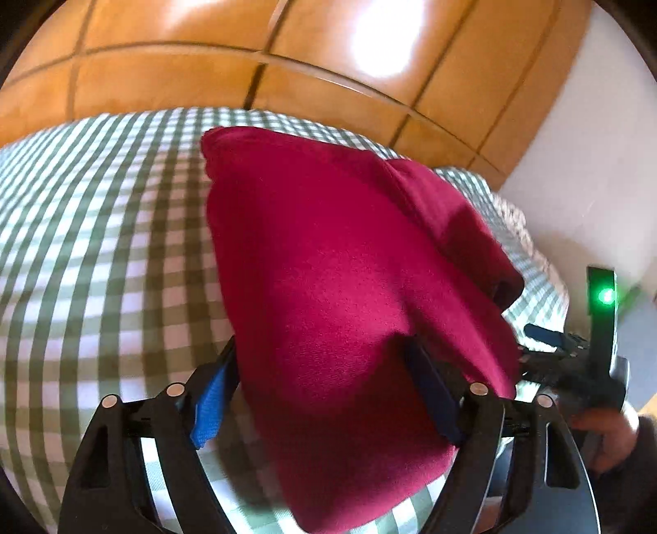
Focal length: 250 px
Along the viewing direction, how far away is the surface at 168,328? 11.8 cm
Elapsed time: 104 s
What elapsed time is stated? 104 s
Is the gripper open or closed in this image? It is open.
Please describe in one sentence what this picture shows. A folded red cloth item lies on a green and white checked cloth, with a black gripper in the foreground and a hand partly visible at the right.
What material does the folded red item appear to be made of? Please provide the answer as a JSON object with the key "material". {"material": "soft fabric"}
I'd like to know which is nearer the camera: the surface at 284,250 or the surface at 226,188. The surface at 284,250
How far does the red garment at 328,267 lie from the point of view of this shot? 11.0 cm
